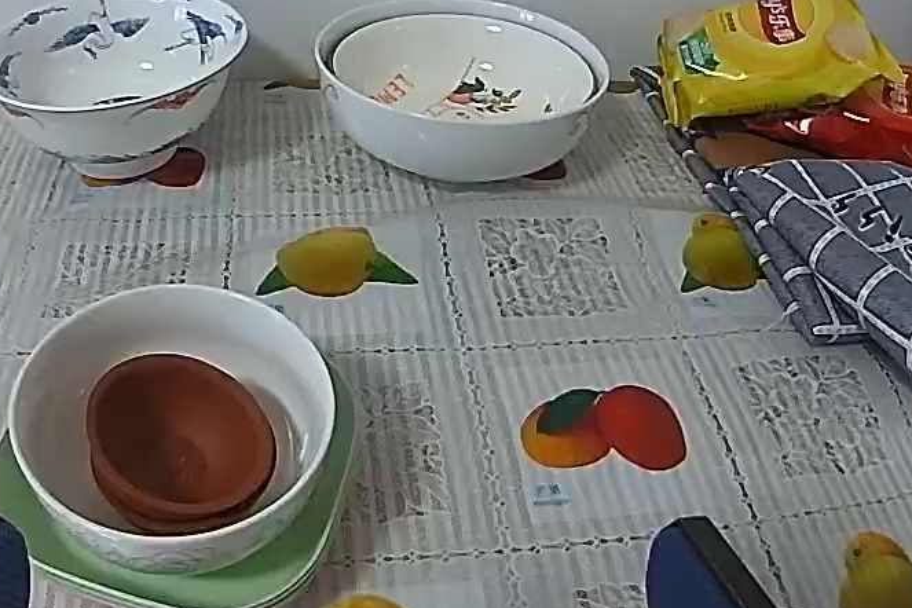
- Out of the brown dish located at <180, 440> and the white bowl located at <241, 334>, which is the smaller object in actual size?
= brown dish
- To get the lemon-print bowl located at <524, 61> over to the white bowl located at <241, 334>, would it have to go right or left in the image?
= left
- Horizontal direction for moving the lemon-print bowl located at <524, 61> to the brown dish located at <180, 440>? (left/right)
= left
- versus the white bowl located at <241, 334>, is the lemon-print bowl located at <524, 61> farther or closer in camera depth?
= farther
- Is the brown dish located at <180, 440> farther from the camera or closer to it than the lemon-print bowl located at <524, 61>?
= closer
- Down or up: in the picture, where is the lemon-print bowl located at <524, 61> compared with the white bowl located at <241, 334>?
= up
